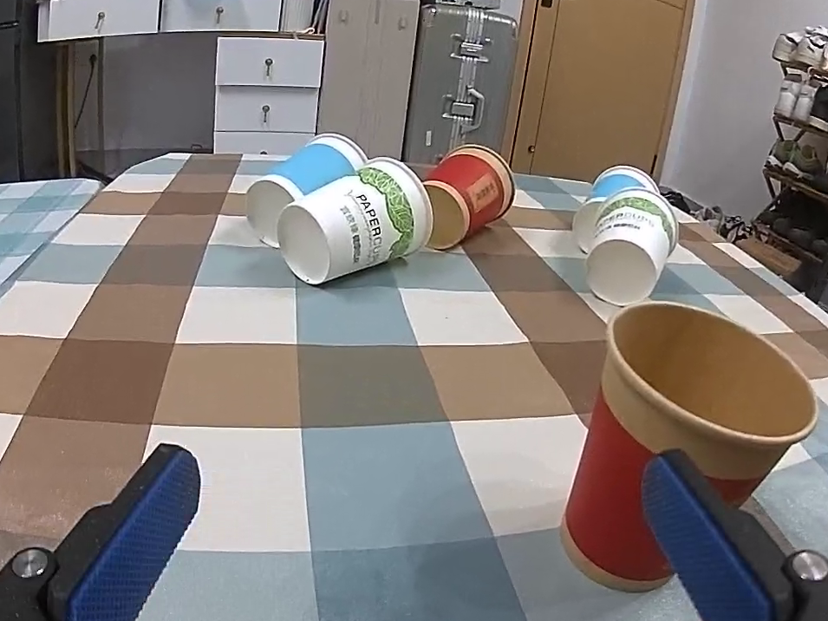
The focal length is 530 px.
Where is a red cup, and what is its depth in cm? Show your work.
Pixel: (469, 187)
Opposite edges: (441, 161), (482, 227)
Apparent size = √((482 − 441)² + (227 − 161)²) = 78 px
Physical size ≈ 6.4 cm
Distance = focal length × physical size / apparent size = 530 × 6.4 / 78 = 43.5 cm
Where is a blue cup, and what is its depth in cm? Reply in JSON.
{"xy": [325, 160], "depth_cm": 38.4}
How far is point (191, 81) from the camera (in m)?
1.906
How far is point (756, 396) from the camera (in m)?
0.158
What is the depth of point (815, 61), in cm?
146.9
